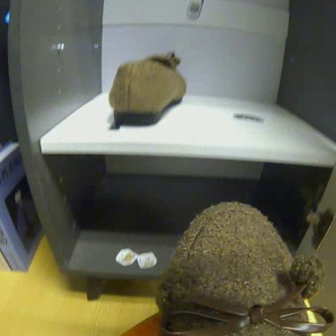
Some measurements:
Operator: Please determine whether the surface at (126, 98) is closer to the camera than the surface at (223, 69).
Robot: yes
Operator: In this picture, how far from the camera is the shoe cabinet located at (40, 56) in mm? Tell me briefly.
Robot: Around 234 millimetres.
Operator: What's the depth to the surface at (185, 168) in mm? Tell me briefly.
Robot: 587 millimetres from the camera.
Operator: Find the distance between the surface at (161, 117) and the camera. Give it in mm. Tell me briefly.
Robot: I'd estimate 326 millimetres.
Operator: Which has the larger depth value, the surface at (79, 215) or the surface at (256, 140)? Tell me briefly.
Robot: The surface at (79, 215) is the farther one.
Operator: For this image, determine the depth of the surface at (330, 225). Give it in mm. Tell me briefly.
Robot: About 295 millimetres.
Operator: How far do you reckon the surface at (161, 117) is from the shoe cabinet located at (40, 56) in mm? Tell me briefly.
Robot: About 160 millimetres, straight-line.
